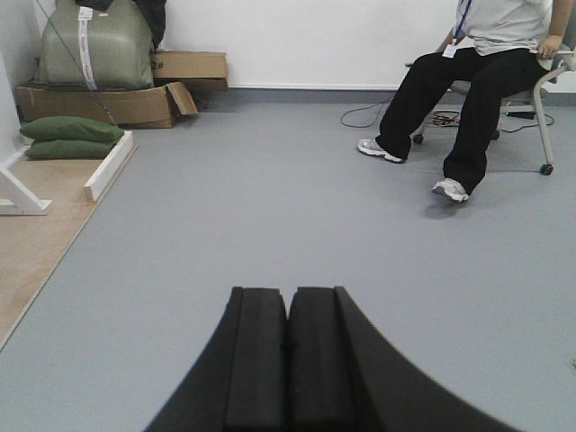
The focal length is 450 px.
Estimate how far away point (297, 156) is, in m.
2.501
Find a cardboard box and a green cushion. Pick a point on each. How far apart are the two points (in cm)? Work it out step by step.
Cardboard box: pixel (202, 69), depth ≈ 290.2 cm
Green cushion: pixel (58, 126), depth ≈ 228.0 cm
Gap across the image ≈ 77.4 cm
Depth gap = 290.2 - 228.0 = 62.2 cm
Straight-line distance = √(gap across the image² + depth gap²) = √(77.4² + 62.2²) = 99.3 cm
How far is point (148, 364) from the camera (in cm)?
123.0
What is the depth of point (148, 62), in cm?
271.5
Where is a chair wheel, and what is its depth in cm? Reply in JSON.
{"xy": [546, 168], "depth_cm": 235.6}
